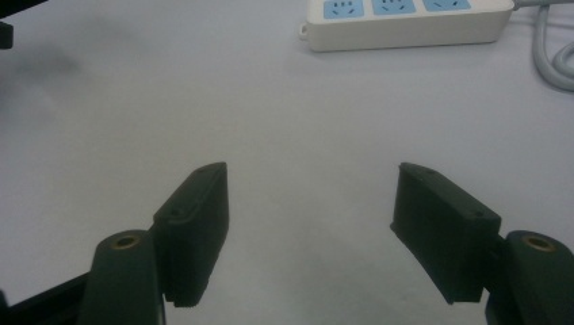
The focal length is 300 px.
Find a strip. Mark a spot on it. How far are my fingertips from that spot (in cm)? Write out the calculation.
Where the fingertips would meet: at (309, 179), depth: about 11.2 cm
Strip: at (406, 20), depth: about 24.1 cm
Forward = object depth - fingertip depth = 24.1 - 11.2 = 12.9 cm
Right of the fingertips: about 9.0 cm
Down from the fingertips: about -12.3 cm
Distance = sqrt(forward^2 + right^2 + down^2) = sqrt(12.9^2 + 9.0^2 + (-12.3)^2) = 20.0 cm
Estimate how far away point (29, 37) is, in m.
0.360
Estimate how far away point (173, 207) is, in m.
0.072
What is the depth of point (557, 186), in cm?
16.9
